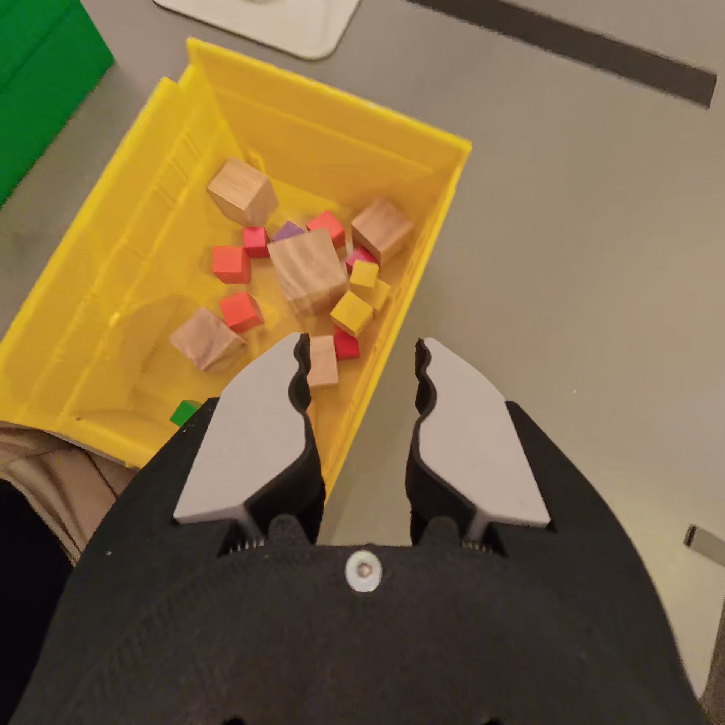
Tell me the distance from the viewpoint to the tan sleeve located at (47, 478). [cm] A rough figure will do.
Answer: About 30cm
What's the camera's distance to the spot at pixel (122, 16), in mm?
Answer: About 340mm
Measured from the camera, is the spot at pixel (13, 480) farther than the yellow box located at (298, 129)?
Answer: Yes
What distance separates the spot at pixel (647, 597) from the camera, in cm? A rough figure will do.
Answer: About 5cm
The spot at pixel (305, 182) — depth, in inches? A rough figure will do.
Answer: About 12in
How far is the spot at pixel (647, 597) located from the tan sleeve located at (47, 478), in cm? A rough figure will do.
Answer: About 44cm
